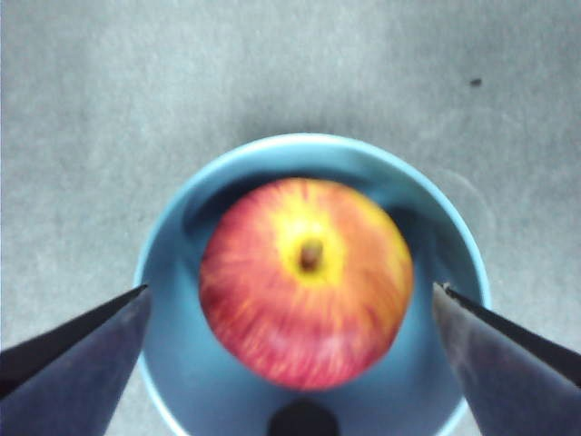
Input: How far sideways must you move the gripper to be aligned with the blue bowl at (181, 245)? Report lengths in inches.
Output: Left by 1.8 in
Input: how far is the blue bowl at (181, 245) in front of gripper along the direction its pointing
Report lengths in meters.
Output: 0.029 m
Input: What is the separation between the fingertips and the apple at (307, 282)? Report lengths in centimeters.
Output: 0.7 cm
